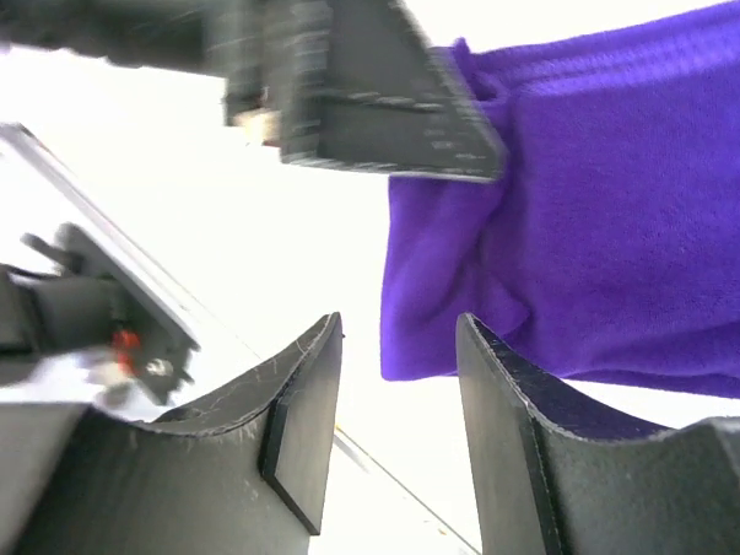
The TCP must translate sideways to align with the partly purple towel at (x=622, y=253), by 8.7 centimetres right.
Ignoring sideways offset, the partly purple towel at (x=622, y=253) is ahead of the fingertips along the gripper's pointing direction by 4.2 centimetres.
